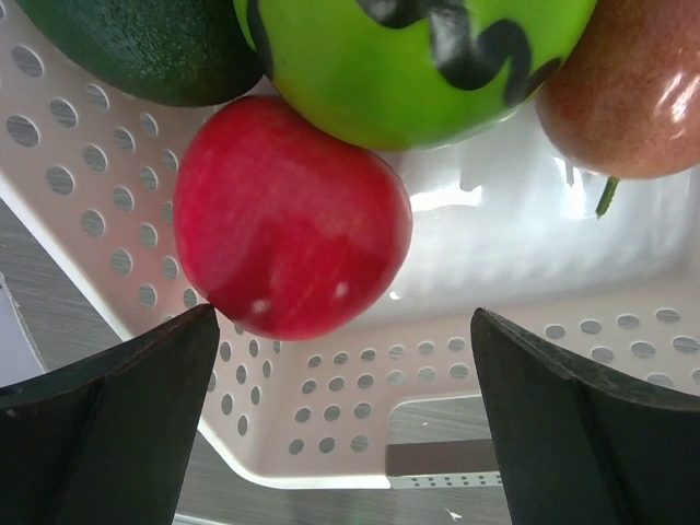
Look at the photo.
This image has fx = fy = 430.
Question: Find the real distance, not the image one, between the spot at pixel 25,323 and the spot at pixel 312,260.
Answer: 25.7 cm.

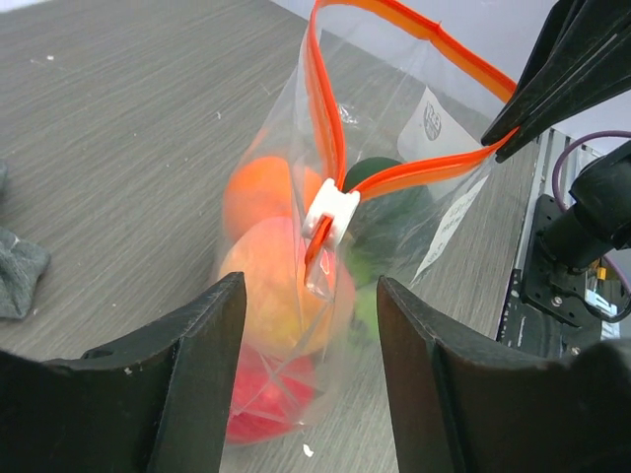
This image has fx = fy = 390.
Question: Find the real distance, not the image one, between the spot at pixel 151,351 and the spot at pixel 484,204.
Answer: 50.1 cm.

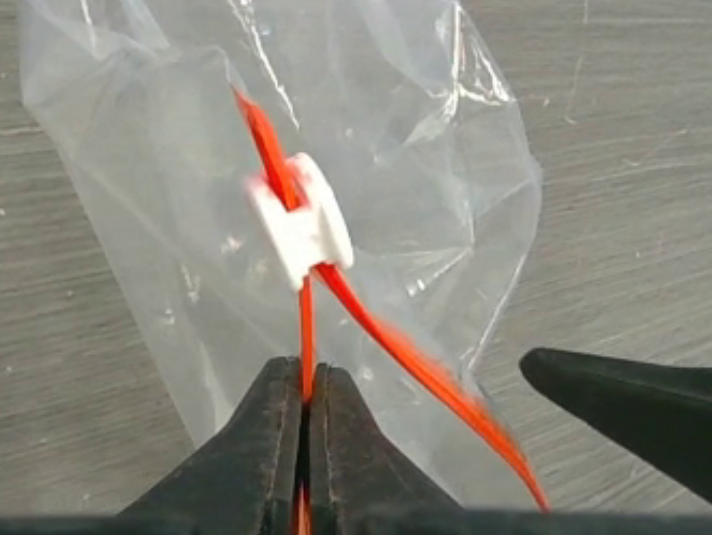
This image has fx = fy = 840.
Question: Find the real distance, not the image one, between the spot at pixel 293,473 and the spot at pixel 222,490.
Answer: 1.7 cm.

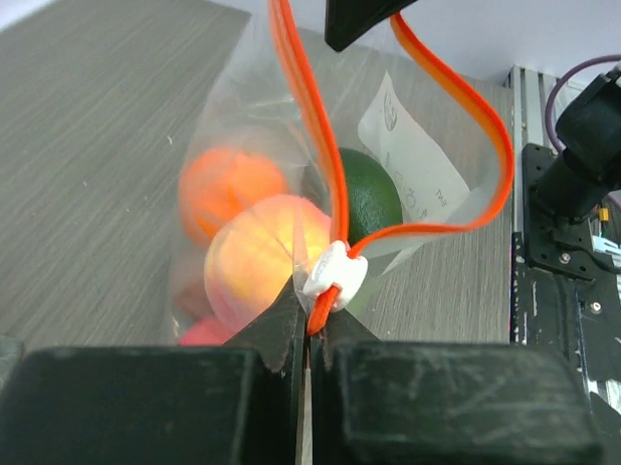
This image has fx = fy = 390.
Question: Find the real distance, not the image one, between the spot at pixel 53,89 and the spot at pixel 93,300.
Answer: 30.5 cm.

